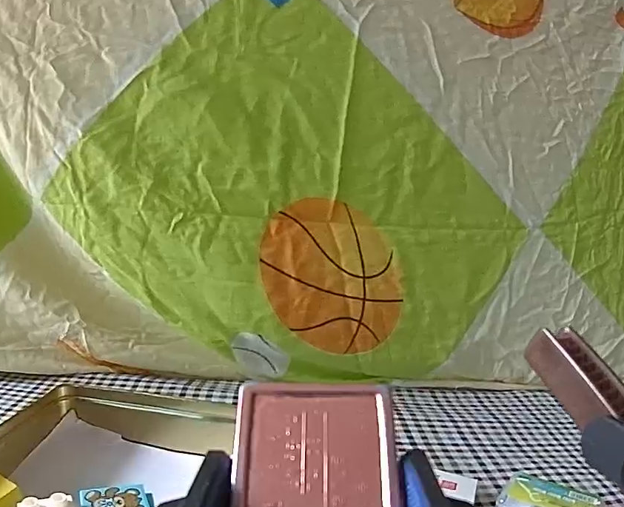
Question: How do the spot at (558, 314) and the spot at (206, 282) compare, which is closer to the camera? Format: JSON
Answer: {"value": "spot at (206, 282)"}

Question: Say how far the spot at (428, 209) is from the spot at (558, 314). In cm, please. Format: JSON
Answer: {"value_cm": 22.4}

Question: distance camera the spot at (296, 72)
In cm, please. Format: JSON
Answer: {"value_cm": 43.2}

Question: If you measured straight from the spot at (301, 345) to the spot at (522, 291) with a ruler, what would you get in cm? Format: JSON
Answer: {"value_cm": 26.8}

Question: Range to the spot at (428, 209) in cm? Format: JSON
Answer: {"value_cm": 46.7}

Question: Estimate the distance from the camera to the spot at (522, 291). In cm, please. Format: JSON
Answer: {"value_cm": 49.6}

Question: What depth would a depth sensor at the camera report for the spot at (301, 345) in cm? Format: JSON
Answer: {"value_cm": 46.1}

Question: Report the depth value at the spot at (47, 130). In cm, please. Format: JSON
Answer: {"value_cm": 39.3}

